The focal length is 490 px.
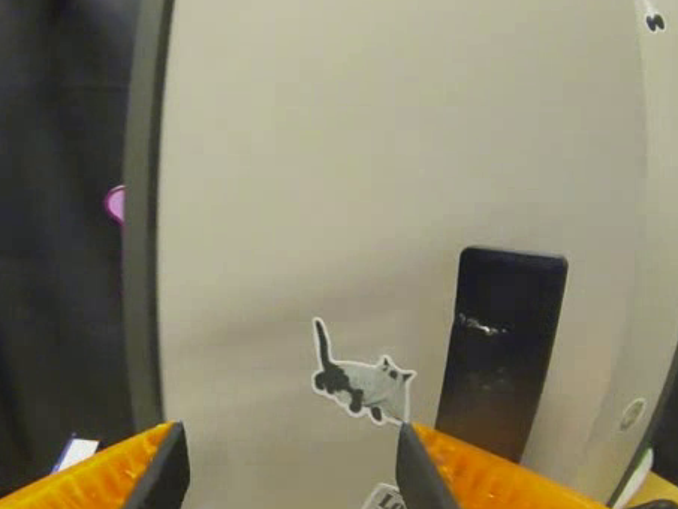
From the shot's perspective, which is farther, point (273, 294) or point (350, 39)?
point (273, 294)

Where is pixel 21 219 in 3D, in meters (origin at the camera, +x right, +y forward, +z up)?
(-0.453, 0.576, 0.050)

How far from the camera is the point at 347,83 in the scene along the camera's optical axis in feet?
0.64

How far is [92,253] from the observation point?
24.71 inches

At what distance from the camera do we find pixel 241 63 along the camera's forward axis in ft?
0.74

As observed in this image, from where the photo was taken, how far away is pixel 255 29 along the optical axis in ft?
0.72

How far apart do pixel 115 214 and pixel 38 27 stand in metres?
0.34

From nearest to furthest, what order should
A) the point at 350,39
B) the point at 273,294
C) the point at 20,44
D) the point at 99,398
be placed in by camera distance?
1. the point at 350,39
2. the point at 273,294
3. the point at 20,44
4. the point at 99,398

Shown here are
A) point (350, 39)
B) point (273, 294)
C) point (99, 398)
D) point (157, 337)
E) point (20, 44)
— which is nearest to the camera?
point (350, 39)

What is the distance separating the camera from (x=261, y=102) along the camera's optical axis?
0.729 feet

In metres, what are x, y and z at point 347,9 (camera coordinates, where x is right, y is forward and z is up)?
(0.006, 0.189, 0.124)

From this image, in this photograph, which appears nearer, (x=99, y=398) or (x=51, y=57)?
(x=51, y=57)

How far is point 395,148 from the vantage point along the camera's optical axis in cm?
18.8

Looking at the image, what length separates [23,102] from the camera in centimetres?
53.3

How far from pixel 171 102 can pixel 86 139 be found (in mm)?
415

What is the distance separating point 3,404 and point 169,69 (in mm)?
705

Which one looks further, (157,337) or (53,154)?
(53,154)

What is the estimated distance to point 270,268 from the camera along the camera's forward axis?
0.23 metres

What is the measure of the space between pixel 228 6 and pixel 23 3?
52.5cm

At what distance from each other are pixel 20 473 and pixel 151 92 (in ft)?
2.71

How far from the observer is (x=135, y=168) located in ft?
0.87

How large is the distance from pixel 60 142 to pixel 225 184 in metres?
0.48

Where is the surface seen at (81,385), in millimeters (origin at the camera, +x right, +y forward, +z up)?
(-404, 660, -246)
